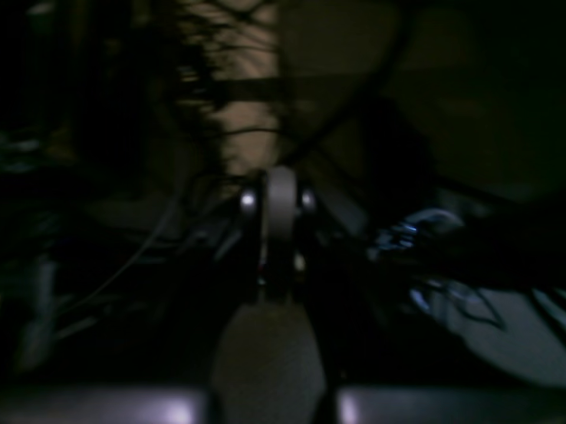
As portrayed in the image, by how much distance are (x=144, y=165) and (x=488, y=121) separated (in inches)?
32.29

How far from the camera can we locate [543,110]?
0.71m

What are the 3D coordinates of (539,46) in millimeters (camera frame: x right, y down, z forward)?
(569, -367, 726)

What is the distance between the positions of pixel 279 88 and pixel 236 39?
0.18 m

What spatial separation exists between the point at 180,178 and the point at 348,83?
47.8 cm

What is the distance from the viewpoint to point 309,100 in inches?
31.52

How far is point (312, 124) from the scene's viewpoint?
0.79m

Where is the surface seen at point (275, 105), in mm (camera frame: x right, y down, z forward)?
(-21, -269, 812)

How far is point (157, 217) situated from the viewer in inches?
30.87

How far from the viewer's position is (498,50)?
0.74 meters

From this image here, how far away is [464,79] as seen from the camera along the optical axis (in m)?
0.75

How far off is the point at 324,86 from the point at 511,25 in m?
0.44

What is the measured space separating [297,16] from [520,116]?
581 millimetres

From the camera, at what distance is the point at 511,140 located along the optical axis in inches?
28.18

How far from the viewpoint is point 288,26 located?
835 mm

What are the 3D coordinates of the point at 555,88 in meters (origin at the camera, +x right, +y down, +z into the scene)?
(0.591, -0.270, 0.710)

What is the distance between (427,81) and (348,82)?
0.18m

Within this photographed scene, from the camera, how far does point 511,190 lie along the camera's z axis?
2.281ft
